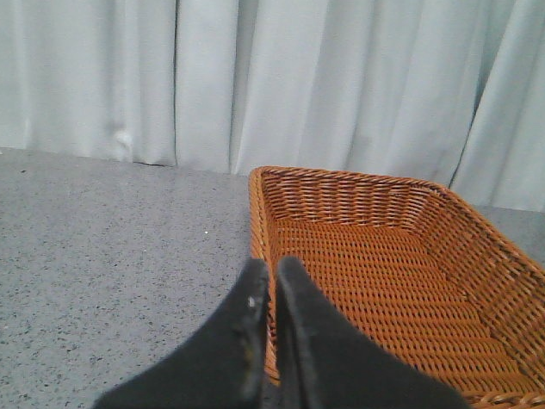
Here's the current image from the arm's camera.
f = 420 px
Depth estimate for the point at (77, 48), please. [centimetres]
56.7 centimetres
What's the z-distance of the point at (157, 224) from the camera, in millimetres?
476 millimetres
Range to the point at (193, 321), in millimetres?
340 millimetres
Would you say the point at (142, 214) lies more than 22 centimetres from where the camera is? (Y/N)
Y
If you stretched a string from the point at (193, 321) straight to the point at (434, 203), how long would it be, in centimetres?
31.6 centimetres
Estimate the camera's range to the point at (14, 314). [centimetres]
32.0 centimetres
